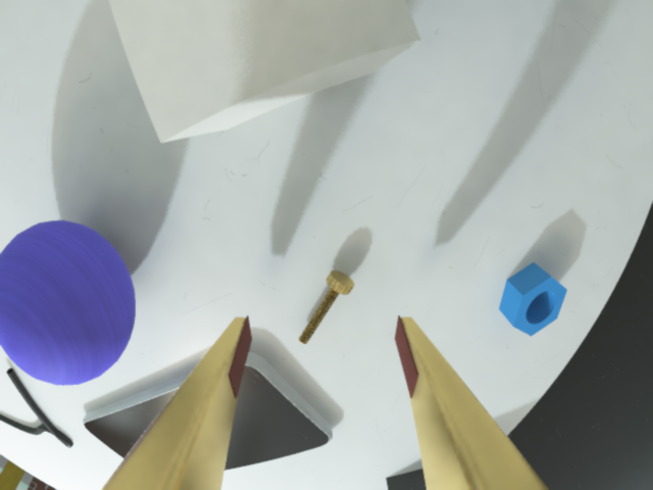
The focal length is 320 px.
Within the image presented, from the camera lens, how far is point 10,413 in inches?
6.36

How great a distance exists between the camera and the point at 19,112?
81 mm

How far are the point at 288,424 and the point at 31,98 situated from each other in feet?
0.603

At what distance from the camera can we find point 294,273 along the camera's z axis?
0.372 feet

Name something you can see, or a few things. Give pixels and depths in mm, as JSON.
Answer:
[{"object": "block", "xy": [250, 54], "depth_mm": 44}, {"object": "ball", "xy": [64, 302], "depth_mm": 65}, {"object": "phone", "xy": [256, 423], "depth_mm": 135}, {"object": "bolt", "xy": [337, 286], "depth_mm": 106}, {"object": "nut", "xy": [524, 293], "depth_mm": 107}]

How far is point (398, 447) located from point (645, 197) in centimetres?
19.9

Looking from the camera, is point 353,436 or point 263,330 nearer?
point 263,330

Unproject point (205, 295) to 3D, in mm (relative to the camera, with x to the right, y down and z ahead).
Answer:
(-46, 19, 116)

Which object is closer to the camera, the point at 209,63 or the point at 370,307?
the point at 209,63

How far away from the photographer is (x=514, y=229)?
4.35 inches

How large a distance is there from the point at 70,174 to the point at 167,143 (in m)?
0.046

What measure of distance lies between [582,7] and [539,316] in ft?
0.440

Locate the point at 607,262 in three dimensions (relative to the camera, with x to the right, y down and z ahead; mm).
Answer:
(145, 9, 120)

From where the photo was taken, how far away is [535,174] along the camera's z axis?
0.335ft

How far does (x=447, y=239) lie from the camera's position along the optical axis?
111 mm

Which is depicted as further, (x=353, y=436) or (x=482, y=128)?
(x=353, y=436)

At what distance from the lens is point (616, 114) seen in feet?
0.300

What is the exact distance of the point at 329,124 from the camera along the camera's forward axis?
0.309 feet
